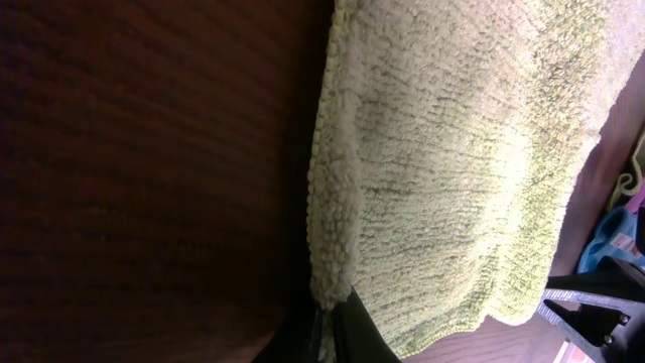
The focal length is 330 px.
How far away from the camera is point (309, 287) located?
0.084m

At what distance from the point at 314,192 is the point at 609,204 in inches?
21.15

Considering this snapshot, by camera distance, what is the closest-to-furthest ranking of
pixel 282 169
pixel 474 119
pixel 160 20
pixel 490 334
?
pixel 160 20 < pixel 282 169 < pixel 474 119 < pixel 490 334

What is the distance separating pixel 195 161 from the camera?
60mm

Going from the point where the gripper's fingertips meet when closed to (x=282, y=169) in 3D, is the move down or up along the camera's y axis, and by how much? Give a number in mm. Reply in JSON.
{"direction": "up", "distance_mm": 36}

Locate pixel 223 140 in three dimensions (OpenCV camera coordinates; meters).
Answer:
(-0.019, -0.008, 0.062)

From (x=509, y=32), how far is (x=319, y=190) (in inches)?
3.51

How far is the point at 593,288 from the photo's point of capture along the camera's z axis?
0.814ft

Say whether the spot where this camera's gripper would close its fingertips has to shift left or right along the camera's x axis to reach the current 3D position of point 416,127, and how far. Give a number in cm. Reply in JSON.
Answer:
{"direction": "right", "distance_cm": 2.8}

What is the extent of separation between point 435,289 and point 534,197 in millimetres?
89

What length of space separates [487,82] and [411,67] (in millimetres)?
41

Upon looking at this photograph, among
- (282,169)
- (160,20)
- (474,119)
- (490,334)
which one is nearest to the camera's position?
(160,20)

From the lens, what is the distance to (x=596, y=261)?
45.5cm

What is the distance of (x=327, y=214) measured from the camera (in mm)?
80

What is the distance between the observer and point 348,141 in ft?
0.258

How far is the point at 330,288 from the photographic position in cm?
8.2

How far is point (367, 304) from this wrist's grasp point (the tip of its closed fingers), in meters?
0.022

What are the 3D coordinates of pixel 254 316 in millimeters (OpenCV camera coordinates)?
(-18, 34, 83)

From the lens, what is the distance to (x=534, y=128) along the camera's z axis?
15.3cm

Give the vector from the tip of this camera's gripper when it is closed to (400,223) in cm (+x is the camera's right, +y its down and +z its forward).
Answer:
(2.5, -2.0, 1.0)

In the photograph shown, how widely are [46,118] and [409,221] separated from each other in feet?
0.310

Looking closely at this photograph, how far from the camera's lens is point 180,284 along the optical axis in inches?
2.62

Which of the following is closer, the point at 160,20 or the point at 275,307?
the point at 160,20

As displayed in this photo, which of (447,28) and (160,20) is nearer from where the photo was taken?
(160,20)

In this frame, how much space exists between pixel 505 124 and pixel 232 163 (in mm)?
115

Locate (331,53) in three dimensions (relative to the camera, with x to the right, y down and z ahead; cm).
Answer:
(0.1, -2.8, 7.0)

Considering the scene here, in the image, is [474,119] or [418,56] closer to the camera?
[418,56]
